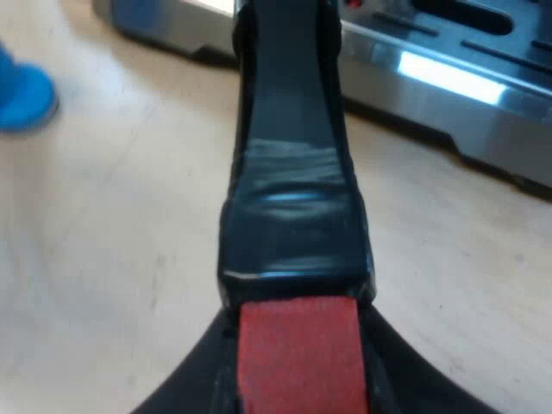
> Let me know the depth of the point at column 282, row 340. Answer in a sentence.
The camera sees the point at column 282, row 340 at a depth of 0.083 metres.
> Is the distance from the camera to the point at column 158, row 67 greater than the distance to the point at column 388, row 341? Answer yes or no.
Yes.
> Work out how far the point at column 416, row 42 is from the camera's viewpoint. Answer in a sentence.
The distance from the camera to the point at column 416, row 42 comes out to 0.276 metres.
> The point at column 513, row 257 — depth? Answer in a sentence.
The picture puts the point at column 513, row 257 at a depth of 0.282 metres.
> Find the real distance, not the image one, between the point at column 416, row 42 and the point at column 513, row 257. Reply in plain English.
Straight-line distance, the point at column 416, row 42 to the point at column 513, row 257: 0.124 metres.
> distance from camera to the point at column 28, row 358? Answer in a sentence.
The camera is separated from the point at column 28, row 358 by 0.257 metres.
